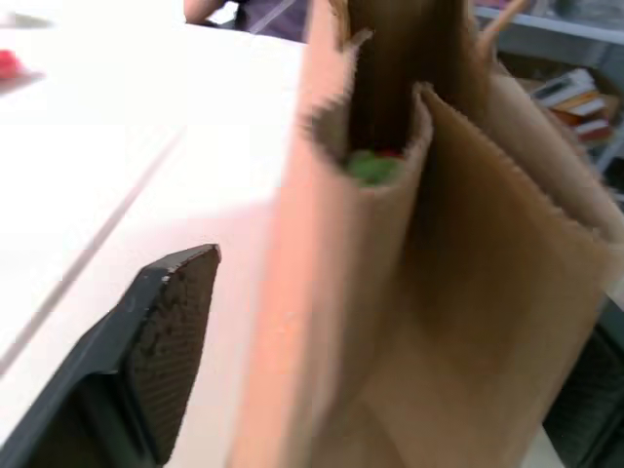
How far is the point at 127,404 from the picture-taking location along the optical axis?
0.059 m

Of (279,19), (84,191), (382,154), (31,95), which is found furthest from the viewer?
(279,19)

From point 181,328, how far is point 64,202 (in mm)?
210

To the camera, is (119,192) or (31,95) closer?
(119,192)

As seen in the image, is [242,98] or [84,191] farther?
[242,98]

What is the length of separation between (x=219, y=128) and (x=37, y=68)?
8.05 inches

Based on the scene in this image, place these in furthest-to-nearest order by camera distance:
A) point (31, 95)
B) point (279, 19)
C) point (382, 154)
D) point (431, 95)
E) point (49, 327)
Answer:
point (279, 19) → point (31, 95) → point (49, 327) → point (382, 154) → point (431, 95)

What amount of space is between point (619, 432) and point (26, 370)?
0.655 feet

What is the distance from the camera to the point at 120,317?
0.209 ft

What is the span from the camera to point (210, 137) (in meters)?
0.315

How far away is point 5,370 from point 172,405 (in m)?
0.140

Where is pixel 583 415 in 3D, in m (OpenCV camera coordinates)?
(0.045, 0.031, 0.063)

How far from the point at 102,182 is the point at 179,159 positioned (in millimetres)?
56

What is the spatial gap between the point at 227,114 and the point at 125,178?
12.5 cm

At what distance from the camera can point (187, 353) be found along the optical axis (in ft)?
0.251

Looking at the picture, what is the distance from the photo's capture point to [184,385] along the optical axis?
75 millimetres

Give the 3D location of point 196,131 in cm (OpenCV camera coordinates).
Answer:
(-9.6, -8.6, 32.0)

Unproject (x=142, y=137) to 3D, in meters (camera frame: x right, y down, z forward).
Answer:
(-0.133, -0.076, 0.302)

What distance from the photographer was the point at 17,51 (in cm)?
39.0

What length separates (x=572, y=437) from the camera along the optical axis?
0.213ft

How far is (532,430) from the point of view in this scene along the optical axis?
6.9 cm

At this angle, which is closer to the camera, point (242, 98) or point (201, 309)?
point (201, 309)

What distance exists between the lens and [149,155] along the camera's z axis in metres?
0.285
